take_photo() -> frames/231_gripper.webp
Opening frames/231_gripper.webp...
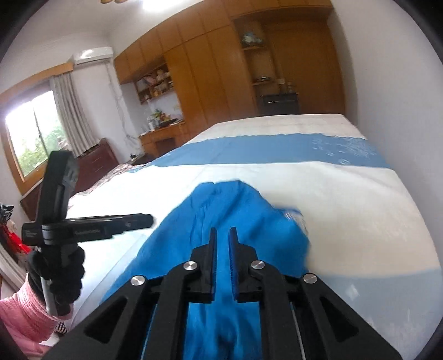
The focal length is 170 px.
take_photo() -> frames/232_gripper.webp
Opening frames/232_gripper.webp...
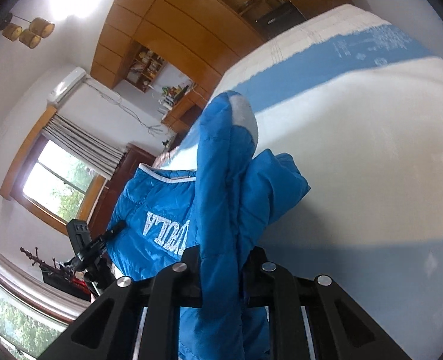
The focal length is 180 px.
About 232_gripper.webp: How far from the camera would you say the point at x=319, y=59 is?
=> Roughly 38 cm from the viewpoint.
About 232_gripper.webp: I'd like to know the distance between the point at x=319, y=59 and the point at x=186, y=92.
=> It comes to 254 cm.
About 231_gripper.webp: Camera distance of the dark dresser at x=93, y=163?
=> Its depth is about 206 cm.
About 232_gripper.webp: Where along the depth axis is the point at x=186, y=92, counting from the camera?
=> Roughly 257 cm.
